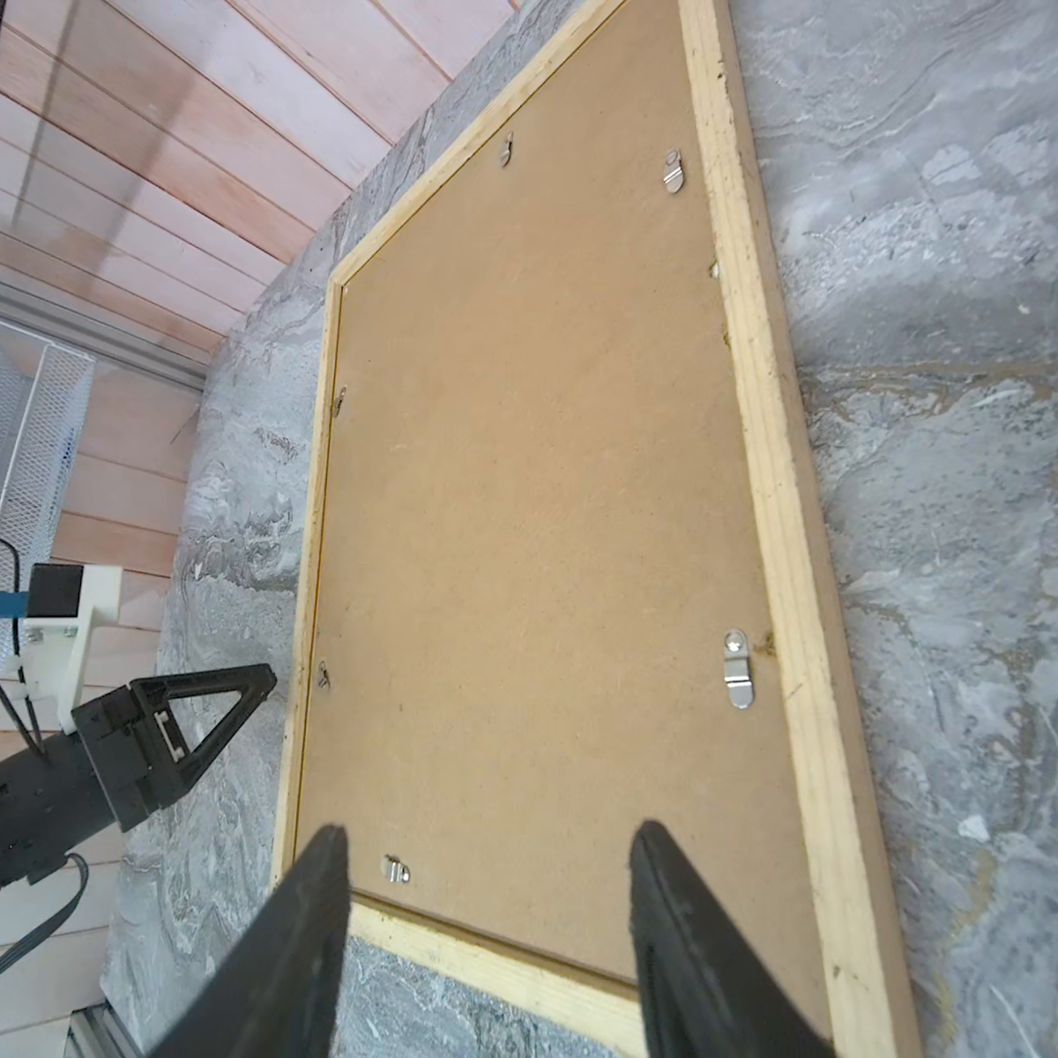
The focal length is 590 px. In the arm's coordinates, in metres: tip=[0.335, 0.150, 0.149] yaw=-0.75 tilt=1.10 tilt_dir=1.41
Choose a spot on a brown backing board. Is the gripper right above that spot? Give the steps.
Brown backing board: at (541, 563)
Spot straight below the gripper: (798, 810)
Gap right in the image ≈ -0.095 m
Gap up in the image ≈ 0.093 m
Image right, in the arm's axes = (cos(yaw), sin(yaw)) = (cos(-0.75), sin(-0.75)) = (0.732, -0.682)
Image up, in the arm's axes = (-sin(yaw), cos(yaw)) = (0.682, 0.732)
Move = gap right * image right + gap up * image up = -0.095 * (0.732, -0.682) + 0.093 * (0.682, 0.732) = (-0.006, 0.133) m
New position = tip + move = (0.335, 0.150) + (-0.006, 0.133) = (0.329, 0.283) m
Length of the move = sqrt((-0.006)^2 + 0.133^2) = 0.133 m
Lined up (within 0.02 m)? 0.133 >= 0.02, so no
